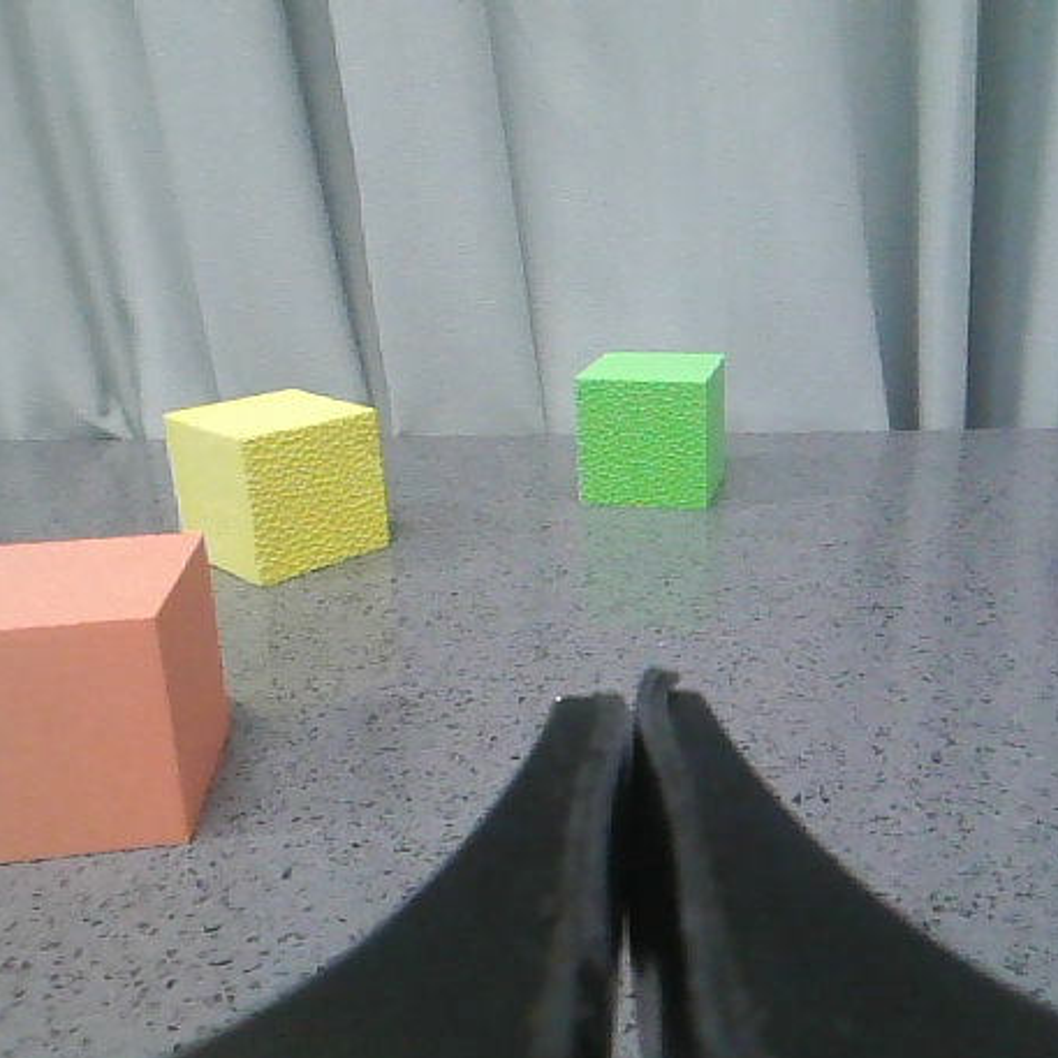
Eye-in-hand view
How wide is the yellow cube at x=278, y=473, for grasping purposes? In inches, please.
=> 3.3
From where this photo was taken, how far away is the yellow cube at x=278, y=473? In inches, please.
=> 17.3
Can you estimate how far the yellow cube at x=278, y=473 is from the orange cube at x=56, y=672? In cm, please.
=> 18.0
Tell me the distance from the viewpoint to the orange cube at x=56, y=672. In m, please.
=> 0.266
